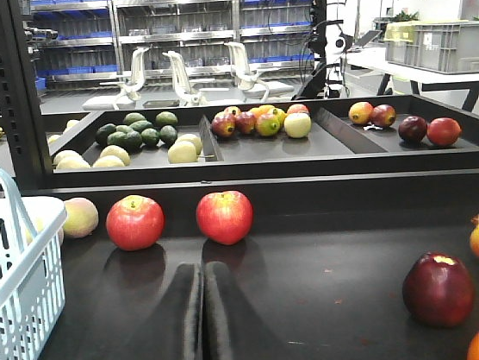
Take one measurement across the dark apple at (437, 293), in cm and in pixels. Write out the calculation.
Physical span ≈ 8.4 cm
Edge pixels: (436, 326), (440, 253)
Span in the image = √((440 - 436)² + (326 - 253)²) = 73 px
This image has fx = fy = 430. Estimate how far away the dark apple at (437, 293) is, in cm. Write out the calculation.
Distance from the camera = focal length · physical span / span in the image = 430 · 8.4 / 73 = 49.5 cm
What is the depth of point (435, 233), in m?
0.735
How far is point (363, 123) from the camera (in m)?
1.442
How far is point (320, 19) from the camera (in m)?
2.228
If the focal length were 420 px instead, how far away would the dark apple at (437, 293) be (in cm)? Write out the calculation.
Distance from the camera = focal length · physical span / span in the image = 420 · 8.4 / 73 = 48.3 cm
